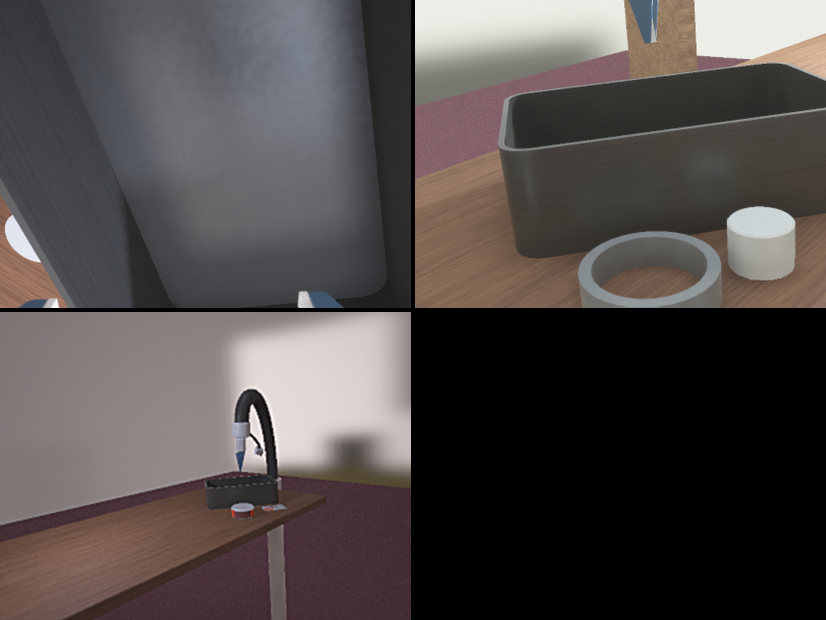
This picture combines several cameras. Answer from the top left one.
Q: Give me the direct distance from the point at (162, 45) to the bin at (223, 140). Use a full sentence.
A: From the point at (162, 45) to the bin at (223, 140) it is 7.2 cm.
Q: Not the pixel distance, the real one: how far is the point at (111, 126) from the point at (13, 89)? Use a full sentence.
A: The distance of the point at (111, 126) from the point at (13, 89) is about 6.9 cm.
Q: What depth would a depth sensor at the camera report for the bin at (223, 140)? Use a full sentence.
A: The camera is separated from the bin at (223, 140) by 21.7 cm.
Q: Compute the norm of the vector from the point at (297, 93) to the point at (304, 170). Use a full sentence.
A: The distance from the point at (297, 93) to the point at (304, 170) is 5.4 cm.
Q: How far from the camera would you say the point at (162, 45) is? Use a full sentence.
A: Measured from the camera, the point at (162, 45) is 19.8 cm away.
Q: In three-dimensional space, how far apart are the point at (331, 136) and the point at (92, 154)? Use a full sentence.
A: The 3D distance between the point at (331, 136) and the point at (92, 154) comes to 15.9 cm.
